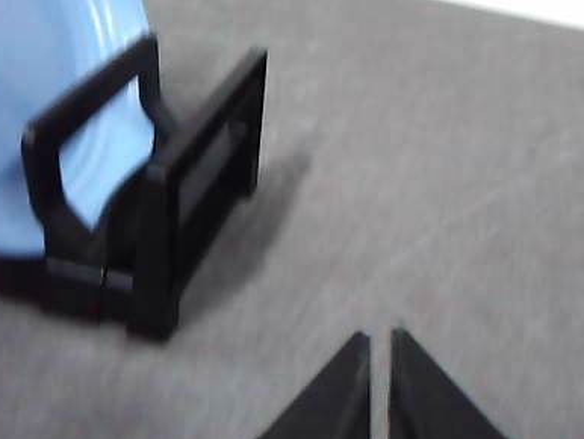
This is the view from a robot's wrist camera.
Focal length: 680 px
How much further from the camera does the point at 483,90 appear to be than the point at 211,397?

243 millimetres

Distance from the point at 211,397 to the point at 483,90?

342 millimetres

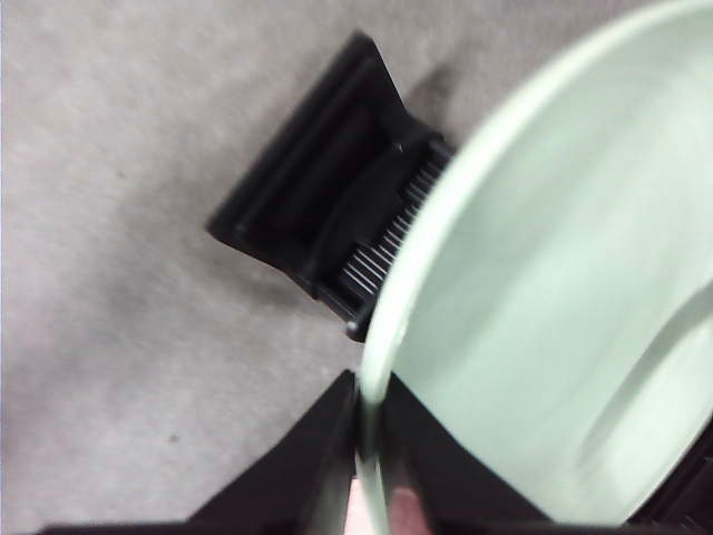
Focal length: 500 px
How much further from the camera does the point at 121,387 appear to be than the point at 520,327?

157 millimetres

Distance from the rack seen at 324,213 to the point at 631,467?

179 millimetres

